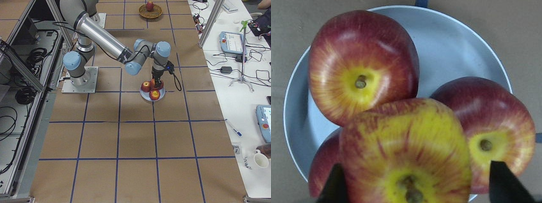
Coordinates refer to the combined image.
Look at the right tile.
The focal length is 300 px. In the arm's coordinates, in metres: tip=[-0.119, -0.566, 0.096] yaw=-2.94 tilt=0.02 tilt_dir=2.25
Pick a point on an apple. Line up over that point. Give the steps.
Apple: pixel (408, 161)
Where the gripper would land: (418, 174)
Error right in the picture ≈ -0.007 m
Error up in the picture ≈ 0.022 m
Picture right, in the arm's axes = (cos(yaw), sin(yaw)) = (cos(-2.94), sin(-2.94)) = (-0.980, -0.200)
Picture up, in the arm's axes = (-sin(yaw), cos(yaw)) = (0.200, -0.980)
Move = error right × picture right + error up × picture up = -0.007 × (-0.980, -0.200) + 0.022 × (0.200, -0.980) = (0.011, -0.020) m
Goal = tip + move = (-0.119, -0.566) + (0.011, -0.020) = (-0.108, -0.586) m
Distance to move = √(0.011² + (-0.020)²) = 0.023 m
Already lined up (within 0.02 m)? 0.023 ≥ 0.02, so no
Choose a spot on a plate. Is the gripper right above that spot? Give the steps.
Plate: pixel (459, 51)
Where the gripper would land: (418, 174)
Error right in the picture ≈ 0.040 m
Error up in the picture ≈ 0.060 m
Picture right, in the arm's axes = (cos(yaw), sin(yaw)) = (cos(-2.94), sin(-2.94)) = (-0.980, -0.200)
Picture up, in the arm's axes = (-sin(yaw), cos(yaw)) = (0.200, -0.980)
Move = error right × picture right + error up × picture up = 0.040 × (-0.980, -0.200) + 0.060 × (0.200, -0.980) = (-0.027, -0.067) m
Goal = tip + move = (-0.119, -0.566) + (-0.027, -0.067) = (-0.146, -0.633) m
Distance to move = √((-0.027)² + (-0.067)²) = 0.072 m
Lined up (within 0.02 m)? 0.072 ≥ 0.02, so no
